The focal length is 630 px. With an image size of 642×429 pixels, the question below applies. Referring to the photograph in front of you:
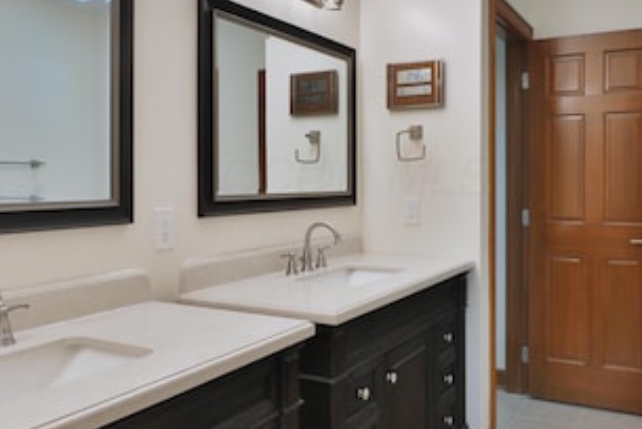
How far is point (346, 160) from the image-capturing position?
281 centimetres

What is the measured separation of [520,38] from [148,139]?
2317mm

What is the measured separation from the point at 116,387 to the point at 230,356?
10.1 inches

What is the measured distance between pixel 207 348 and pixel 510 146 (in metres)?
2.59

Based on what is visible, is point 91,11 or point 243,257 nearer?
point 91,11

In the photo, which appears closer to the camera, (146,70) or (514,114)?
(146,70)

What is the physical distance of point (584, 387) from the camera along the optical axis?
10.9ft

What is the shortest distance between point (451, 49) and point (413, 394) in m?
1.45

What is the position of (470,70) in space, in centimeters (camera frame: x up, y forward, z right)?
(63, 264, 65)

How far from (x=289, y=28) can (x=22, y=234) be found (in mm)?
1295

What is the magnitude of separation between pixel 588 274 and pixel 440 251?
1.03 metres

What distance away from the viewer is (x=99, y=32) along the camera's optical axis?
1.69 metres

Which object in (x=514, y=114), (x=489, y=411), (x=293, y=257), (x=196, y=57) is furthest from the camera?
(x=514, y=114)

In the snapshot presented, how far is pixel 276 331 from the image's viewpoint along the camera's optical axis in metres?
1.49

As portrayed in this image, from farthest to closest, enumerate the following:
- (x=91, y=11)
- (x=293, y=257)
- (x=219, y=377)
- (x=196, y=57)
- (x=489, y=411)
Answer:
1. (x=489, y=411)
2. (x=293, y=257)
3. (x=196, y=57)
4. (x=91, y=11)
5. (x=219, y=377)

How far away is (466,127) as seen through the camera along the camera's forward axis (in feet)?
8.81

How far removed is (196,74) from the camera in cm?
199

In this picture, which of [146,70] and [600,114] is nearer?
[146,70]

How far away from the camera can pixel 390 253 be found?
9.44 ft

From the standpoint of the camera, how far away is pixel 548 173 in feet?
11.0

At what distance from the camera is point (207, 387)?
1311 mm

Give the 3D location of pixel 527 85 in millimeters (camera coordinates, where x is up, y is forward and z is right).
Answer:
(720, 3371, 1148)

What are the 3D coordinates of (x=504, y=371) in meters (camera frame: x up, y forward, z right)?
(-0.91, 3.66, 1.08)
